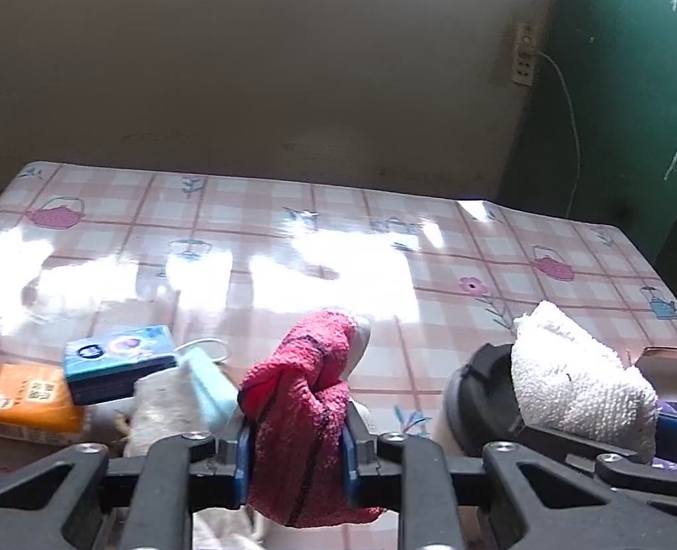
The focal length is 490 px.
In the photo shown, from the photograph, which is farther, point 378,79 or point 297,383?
point 378,79

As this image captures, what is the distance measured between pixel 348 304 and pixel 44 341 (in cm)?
26.0

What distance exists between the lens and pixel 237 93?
1.028 m

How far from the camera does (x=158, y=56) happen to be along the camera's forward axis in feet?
3.044

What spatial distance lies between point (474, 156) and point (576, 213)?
1.121 feet

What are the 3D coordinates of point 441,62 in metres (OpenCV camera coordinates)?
(0.252, -0.507, 1.084)

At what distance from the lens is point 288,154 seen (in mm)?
1153

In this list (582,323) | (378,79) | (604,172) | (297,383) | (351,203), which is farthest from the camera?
(378,79)

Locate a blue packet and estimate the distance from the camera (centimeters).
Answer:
(119, 363), 26.7 centimeters

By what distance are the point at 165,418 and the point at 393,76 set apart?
1054 millimetres

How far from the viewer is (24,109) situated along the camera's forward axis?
0.900m

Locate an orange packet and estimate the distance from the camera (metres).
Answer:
(33, 403), 0.261 metres

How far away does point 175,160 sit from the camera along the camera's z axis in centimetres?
108.8

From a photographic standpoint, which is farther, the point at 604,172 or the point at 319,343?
the point at 604,172

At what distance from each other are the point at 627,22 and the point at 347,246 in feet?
2.775

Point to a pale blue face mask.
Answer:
(208, 386)

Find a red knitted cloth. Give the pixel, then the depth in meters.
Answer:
(305, 419), 0.117 meters

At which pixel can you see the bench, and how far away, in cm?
(231,221), 50.6 cm

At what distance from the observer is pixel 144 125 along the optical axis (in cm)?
101.6

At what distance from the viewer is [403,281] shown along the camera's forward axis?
48.1cm

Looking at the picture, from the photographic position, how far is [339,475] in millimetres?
118

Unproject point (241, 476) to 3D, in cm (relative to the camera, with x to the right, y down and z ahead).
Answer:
(-2.0, 4.2, 9.6)
